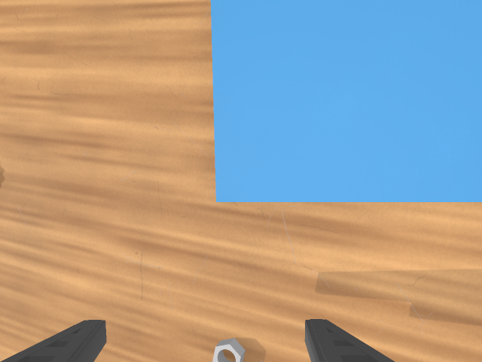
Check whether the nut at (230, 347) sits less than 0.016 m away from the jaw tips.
no

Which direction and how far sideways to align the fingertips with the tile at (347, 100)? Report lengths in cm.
right by 4.2 cm

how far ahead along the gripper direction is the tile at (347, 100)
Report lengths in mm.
roughly 18 mm

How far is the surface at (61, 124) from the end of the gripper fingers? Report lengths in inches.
roughly 4.2 in

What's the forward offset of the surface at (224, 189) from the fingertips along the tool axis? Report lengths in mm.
roughly 28 mm

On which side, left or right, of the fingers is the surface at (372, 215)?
right

